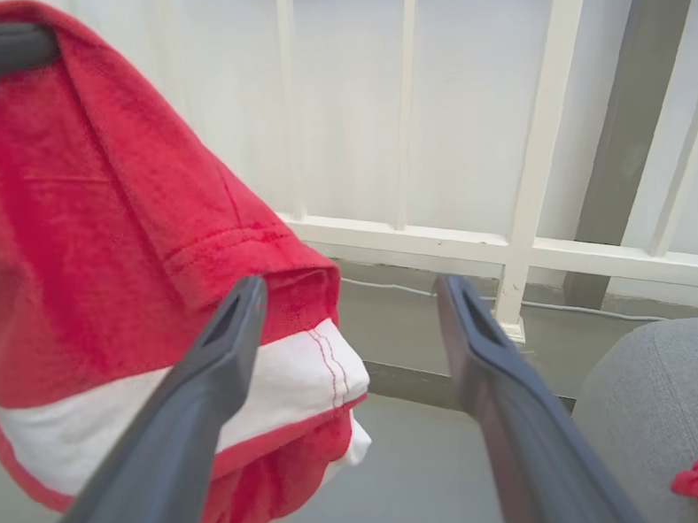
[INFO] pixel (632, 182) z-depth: 81.0 cm
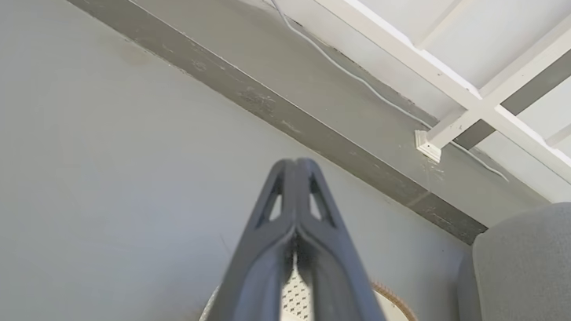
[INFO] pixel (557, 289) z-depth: 55.8 cm
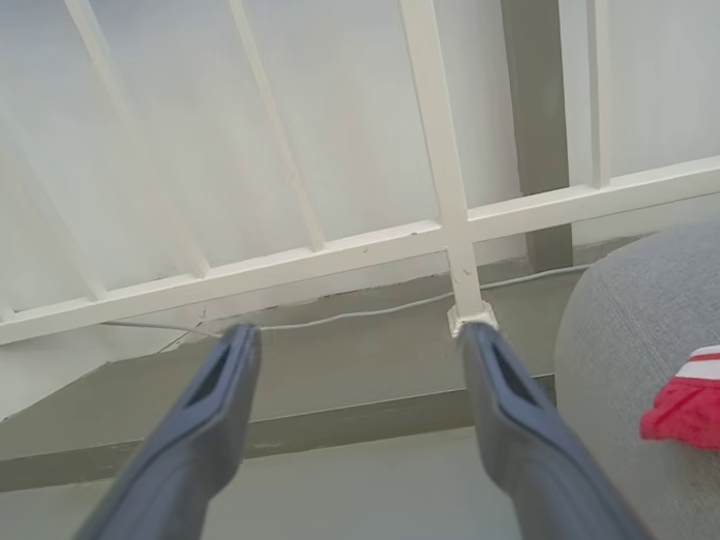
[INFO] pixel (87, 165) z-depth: 98.1 cm
